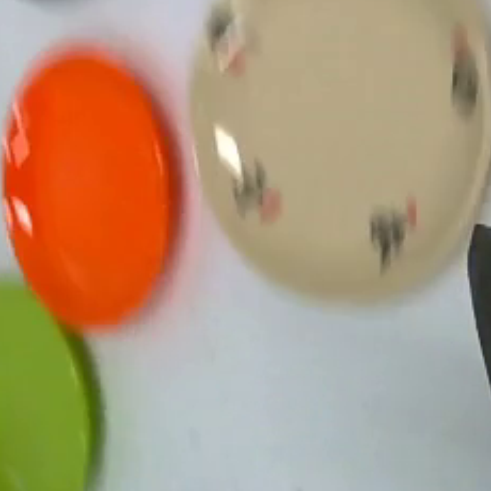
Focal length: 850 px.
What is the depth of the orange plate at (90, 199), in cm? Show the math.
Real size ≈ 14.7 cm
Opposite edges: (77, 50), (100, 326)
Size in pixels = √((100 - 77)² + (326 - 50)²) = 277 px
Distance from the camera = focal length · real size / size in pixels = 850 · 14.7 / 277 = 45.1 cm
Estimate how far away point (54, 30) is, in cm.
48.3
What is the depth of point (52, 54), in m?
0.483
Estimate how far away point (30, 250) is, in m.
0.490
